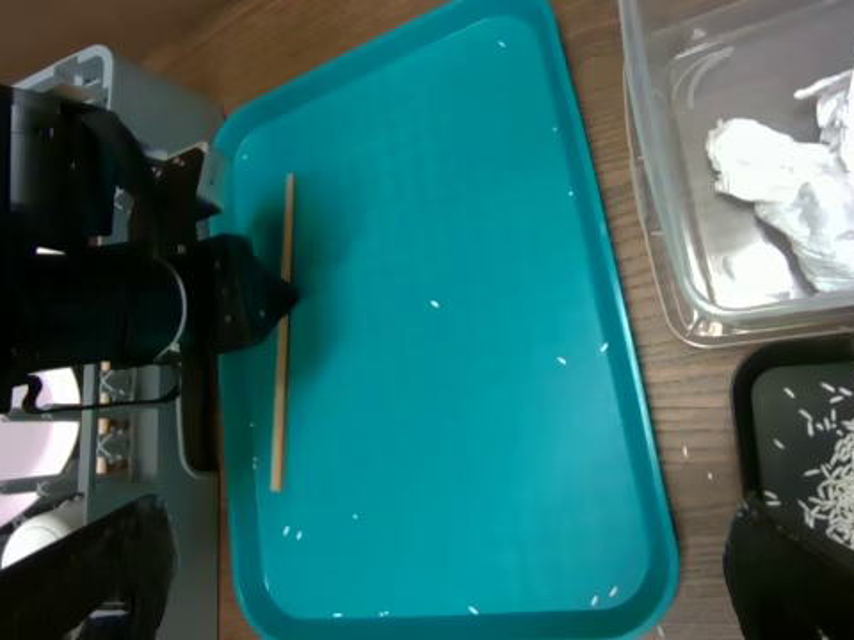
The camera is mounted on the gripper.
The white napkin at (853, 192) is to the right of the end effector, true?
yes
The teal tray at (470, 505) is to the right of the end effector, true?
yes
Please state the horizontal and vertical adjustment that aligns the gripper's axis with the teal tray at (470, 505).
14 mm to the right; 183 mm down
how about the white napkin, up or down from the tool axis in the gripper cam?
up
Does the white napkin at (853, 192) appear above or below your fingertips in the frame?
above
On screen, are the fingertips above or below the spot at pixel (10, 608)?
above
